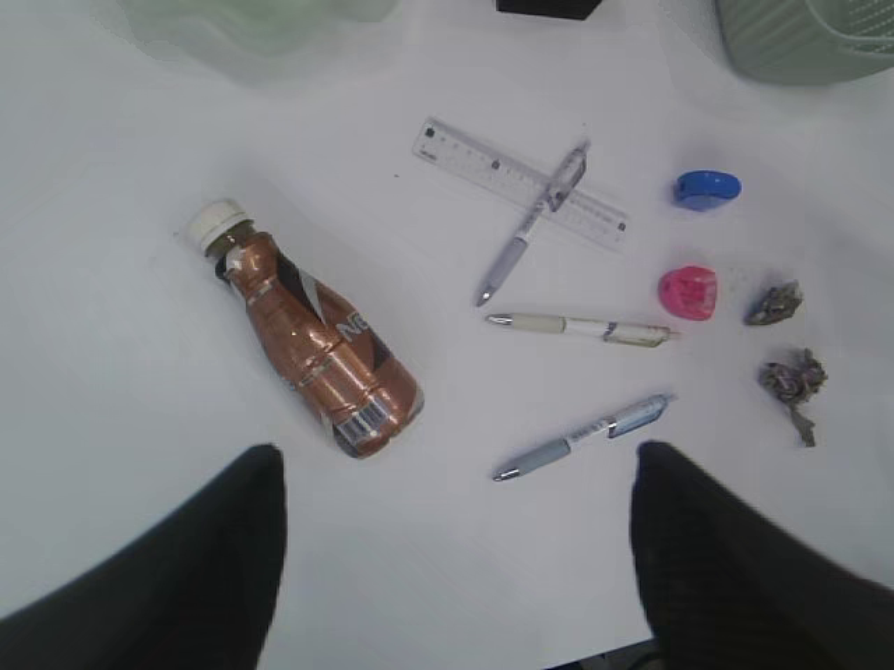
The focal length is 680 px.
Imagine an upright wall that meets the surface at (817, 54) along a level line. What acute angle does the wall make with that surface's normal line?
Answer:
81 deg
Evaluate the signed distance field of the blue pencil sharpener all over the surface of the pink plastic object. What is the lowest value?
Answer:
2 in
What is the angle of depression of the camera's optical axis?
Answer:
72 deg
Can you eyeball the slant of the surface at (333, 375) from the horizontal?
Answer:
18 deg
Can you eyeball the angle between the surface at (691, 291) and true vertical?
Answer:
80 deg
